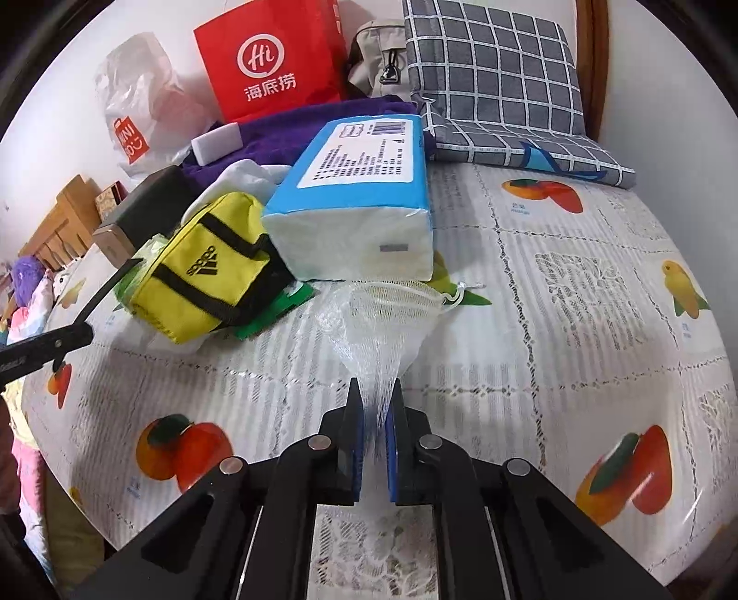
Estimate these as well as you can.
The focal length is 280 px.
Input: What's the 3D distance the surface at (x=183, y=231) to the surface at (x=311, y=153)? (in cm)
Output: Looks like 10.2 cm.
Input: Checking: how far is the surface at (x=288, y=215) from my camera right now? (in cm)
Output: 13.5 cm, roughly.
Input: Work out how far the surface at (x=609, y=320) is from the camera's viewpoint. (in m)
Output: Somewhere near 0.133 m.
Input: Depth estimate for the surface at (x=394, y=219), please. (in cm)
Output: It's 13.1 cm away.
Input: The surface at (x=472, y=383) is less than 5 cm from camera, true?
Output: No.
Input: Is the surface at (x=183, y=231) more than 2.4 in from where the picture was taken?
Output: Yes.
